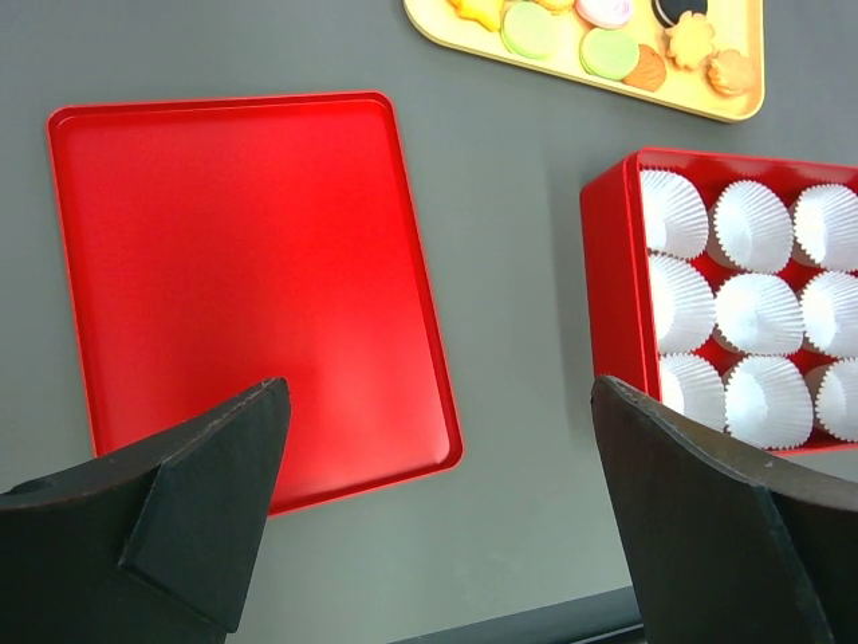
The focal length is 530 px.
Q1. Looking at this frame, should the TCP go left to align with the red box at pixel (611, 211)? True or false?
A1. False.

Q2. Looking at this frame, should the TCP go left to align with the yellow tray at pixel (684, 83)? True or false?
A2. False.

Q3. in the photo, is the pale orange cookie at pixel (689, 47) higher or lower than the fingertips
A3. Higher.

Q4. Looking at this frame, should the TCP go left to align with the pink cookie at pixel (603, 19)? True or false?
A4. False.

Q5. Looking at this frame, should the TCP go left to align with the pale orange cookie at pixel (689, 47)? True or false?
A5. False.

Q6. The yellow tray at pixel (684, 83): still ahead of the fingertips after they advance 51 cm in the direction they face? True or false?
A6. False.

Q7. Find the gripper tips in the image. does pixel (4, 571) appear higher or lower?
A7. Lower.

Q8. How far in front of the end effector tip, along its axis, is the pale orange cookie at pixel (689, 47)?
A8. About 35.2 cm.

